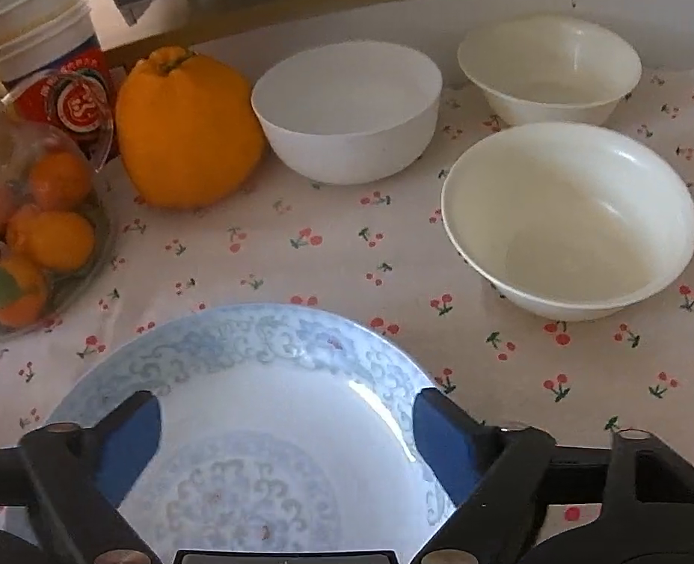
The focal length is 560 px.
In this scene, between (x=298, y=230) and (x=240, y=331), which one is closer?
(x=240, y=331)

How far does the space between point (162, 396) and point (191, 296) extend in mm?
76

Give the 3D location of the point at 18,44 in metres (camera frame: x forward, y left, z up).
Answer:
(0.280, 0.201, 0.148)

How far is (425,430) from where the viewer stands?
0.431 ft

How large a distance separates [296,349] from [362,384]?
0.101ft

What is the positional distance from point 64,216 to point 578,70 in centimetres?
33.1

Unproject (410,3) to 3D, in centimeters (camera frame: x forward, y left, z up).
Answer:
(34.4, -4.7, 18.8)

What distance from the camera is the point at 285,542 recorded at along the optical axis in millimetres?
186

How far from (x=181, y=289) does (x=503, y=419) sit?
7.11 inches

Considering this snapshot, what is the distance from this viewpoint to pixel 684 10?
328mm

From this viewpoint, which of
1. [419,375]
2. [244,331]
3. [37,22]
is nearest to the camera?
[419,375]

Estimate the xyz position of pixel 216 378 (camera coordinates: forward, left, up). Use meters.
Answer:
(0.229, 0.055, -0.041)

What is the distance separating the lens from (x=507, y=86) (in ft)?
1.095

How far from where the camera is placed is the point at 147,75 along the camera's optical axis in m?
0.281

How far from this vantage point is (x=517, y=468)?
0.083m

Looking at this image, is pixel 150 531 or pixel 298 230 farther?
pixel 298 230

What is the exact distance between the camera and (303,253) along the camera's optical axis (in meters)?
0.294

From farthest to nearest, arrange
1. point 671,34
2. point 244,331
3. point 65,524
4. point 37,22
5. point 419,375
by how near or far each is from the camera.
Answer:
1. point 671,34
2. point 37,22
3. point 244,331
4. point 419,375
5. point 65,524

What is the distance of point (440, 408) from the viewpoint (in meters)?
0.128

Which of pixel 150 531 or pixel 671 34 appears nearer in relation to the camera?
pixel 150 531

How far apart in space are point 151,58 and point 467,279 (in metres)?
0.212

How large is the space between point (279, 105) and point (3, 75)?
0.180 m

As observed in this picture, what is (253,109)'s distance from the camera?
31.2cm
